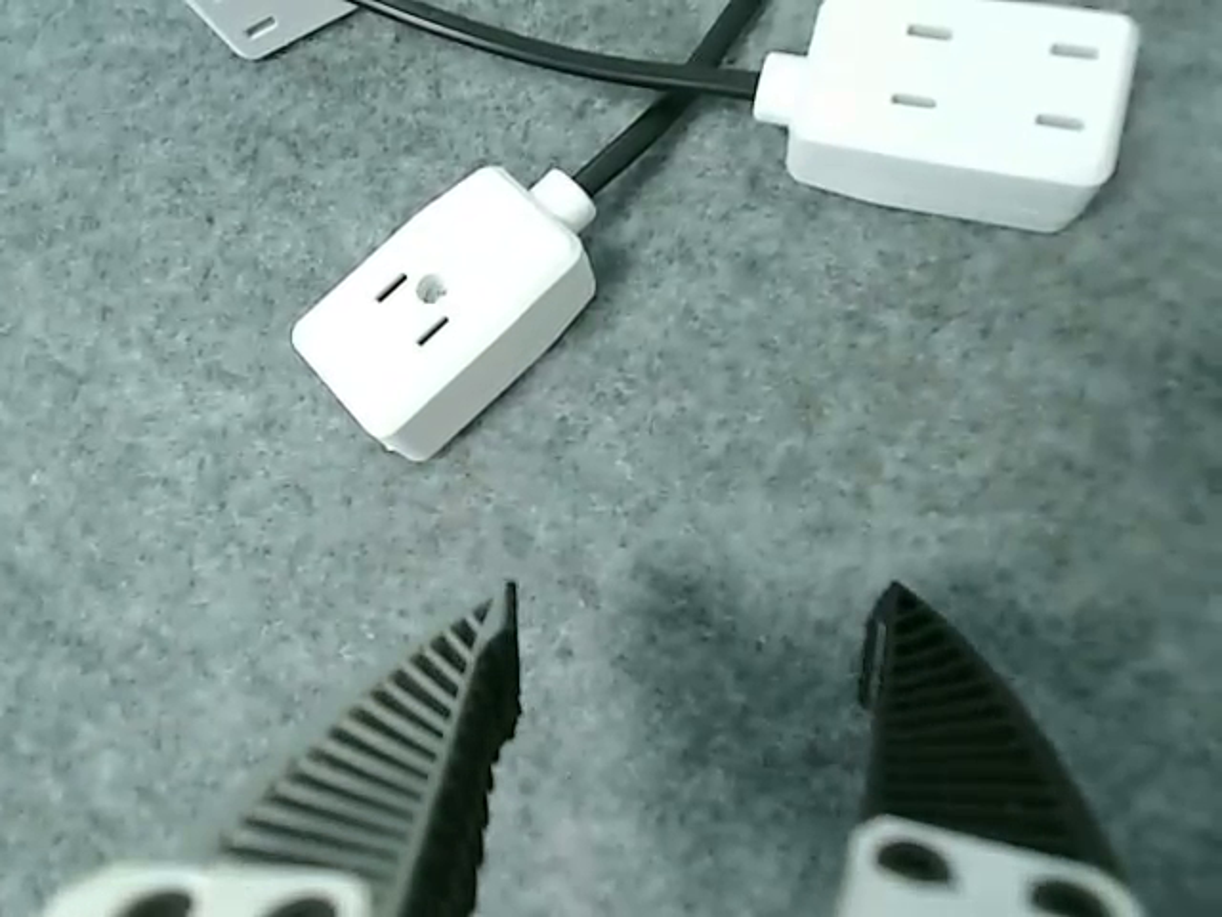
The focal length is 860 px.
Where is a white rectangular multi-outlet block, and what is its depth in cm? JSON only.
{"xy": [969, 109], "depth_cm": 13.6}
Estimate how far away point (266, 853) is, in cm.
7.9
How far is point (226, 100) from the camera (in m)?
0.20
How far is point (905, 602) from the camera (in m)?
0.12
